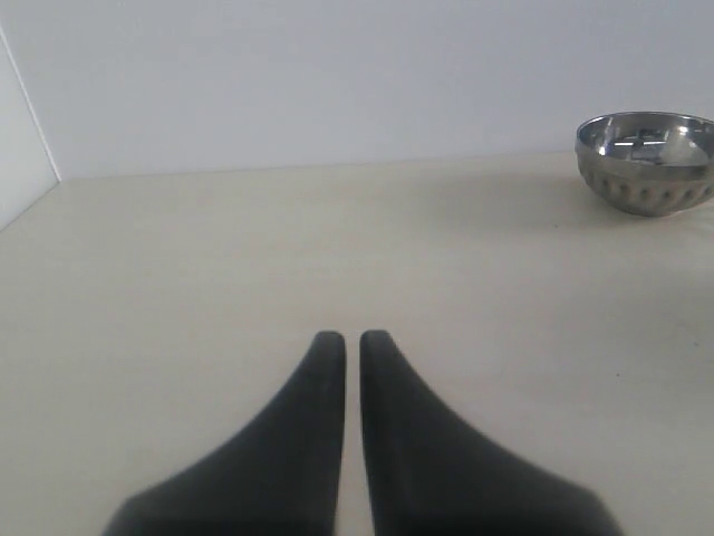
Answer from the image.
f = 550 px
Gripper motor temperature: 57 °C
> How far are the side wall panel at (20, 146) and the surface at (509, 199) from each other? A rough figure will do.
22 in
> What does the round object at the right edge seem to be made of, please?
Shiny metal.
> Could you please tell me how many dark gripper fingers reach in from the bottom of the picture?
Two gripper fingers.
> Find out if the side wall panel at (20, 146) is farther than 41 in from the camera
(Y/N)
N
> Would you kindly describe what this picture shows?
Two dark gripper fingers point over a mostly empty pale surface, with a shiny silver bowl at the right near a plain light wall.
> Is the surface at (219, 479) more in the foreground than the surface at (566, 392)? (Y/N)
Y
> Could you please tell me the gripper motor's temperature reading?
57 °C
